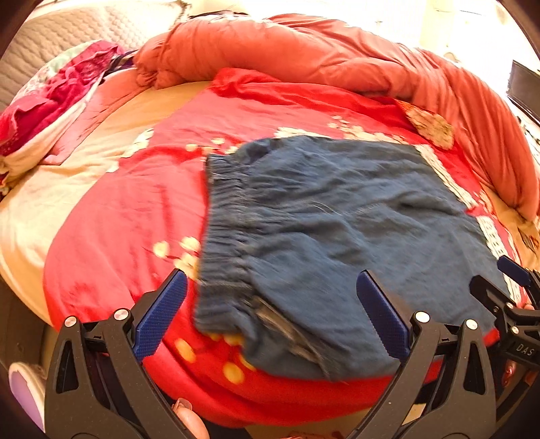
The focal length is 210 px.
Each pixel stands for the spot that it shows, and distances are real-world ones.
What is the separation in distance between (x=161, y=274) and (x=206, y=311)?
0.055 meters

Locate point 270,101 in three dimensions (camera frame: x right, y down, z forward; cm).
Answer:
(0.2, -28.2, 45.9)

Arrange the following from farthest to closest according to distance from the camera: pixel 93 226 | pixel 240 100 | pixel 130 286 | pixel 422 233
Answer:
pixel 240 100
pixel 422 233
pixel 93 226
pixel 130 286

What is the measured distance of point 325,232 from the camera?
0.187 metres

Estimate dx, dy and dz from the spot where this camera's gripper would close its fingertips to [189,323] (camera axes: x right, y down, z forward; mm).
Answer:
(-59, 45, 1)

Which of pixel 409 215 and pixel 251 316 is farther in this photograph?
pixel 409 215

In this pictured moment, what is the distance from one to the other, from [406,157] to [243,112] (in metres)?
0.348

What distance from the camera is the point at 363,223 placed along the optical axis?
0.205 m

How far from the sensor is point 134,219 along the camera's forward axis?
7.39 inches

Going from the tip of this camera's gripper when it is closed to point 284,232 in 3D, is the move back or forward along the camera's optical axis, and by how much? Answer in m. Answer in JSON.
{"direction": "forward", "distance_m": 0.050}

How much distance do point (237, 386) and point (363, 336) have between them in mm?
99

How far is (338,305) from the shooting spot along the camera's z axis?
0.133 m

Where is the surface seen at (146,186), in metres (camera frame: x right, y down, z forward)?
(-0.150, -0.036, 0.221)

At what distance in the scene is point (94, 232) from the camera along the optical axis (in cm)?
16.1

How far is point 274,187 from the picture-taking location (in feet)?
0.744

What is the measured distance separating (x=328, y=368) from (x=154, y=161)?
311mm

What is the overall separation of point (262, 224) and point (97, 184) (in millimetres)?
243

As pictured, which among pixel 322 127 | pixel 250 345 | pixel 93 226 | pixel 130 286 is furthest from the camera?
pixel 322 127

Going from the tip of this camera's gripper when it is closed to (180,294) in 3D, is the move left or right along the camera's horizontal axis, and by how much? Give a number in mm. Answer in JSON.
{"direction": "left", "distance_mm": 47}

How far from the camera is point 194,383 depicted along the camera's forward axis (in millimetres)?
110

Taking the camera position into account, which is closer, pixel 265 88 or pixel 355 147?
pixel 355 147

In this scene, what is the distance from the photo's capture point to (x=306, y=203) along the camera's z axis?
222 mm

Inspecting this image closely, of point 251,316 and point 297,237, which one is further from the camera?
point 297,237

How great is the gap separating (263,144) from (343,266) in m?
0.200

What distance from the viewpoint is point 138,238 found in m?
0.174

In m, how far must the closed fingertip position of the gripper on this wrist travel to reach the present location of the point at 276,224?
0.061

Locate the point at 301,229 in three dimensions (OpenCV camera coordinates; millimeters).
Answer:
(29, 12, 185)
